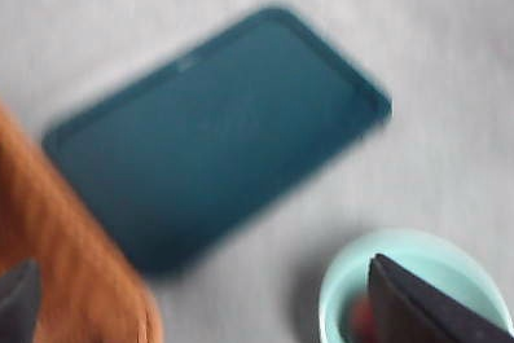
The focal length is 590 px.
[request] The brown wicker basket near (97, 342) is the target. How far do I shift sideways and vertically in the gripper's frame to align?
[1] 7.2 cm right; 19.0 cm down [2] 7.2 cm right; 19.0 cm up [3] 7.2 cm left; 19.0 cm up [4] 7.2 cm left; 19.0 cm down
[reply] 4
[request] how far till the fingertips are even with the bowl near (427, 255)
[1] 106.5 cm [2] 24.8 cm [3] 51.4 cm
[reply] 2
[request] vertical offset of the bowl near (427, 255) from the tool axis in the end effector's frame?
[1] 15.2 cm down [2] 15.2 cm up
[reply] 1
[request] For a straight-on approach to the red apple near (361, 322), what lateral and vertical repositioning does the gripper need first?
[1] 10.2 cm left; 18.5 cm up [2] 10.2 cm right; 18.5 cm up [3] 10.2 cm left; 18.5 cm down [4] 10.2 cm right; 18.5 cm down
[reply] 4
